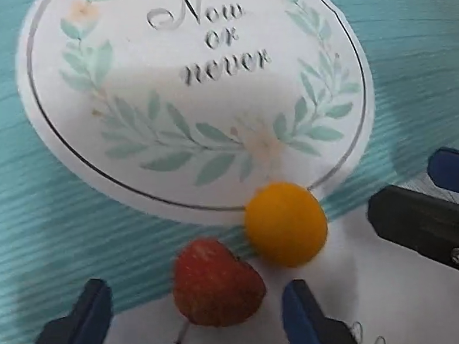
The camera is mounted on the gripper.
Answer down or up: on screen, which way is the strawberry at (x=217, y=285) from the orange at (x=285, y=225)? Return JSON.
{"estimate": "down"}
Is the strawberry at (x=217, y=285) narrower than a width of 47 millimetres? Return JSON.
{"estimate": true}
